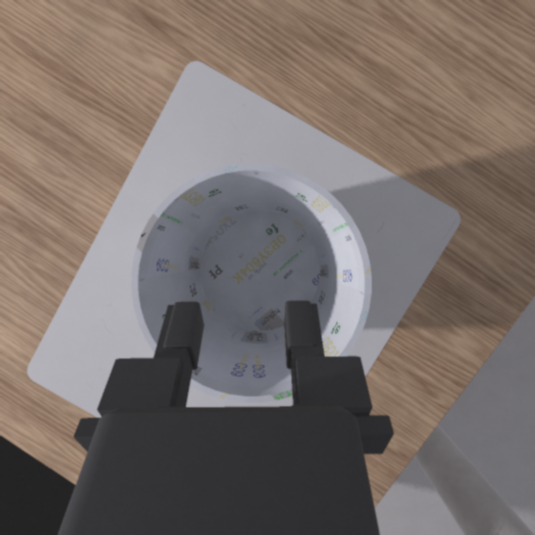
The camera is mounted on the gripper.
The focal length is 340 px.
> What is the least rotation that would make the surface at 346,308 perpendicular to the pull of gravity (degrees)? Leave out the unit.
82
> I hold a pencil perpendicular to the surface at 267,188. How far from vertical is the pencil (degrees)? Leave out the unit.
82
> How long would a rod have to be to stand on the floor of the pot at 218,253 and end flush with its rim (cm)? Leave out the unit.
10
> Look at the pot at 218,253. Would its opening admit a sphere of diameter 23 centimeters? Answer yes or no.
no
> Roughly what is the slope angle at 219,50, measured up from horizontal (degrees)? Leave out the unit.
0
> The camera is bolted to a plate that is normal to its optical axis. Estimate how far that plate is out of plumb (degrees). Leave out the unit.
85
